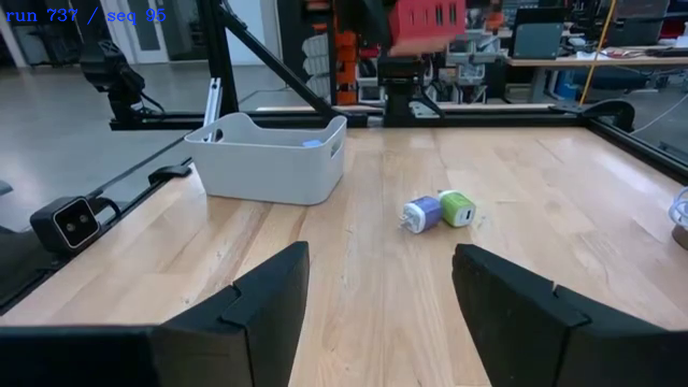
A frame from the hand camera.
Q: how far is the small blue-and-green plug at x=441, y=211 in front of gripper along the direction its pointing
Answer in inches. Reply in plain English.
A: The small blue-and-green plug at x=441, y=211 lies ahead of the gripper tips, along the gripper axis, by 10.3 inches.
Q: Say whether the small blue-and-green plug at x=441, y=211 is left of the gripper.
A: no
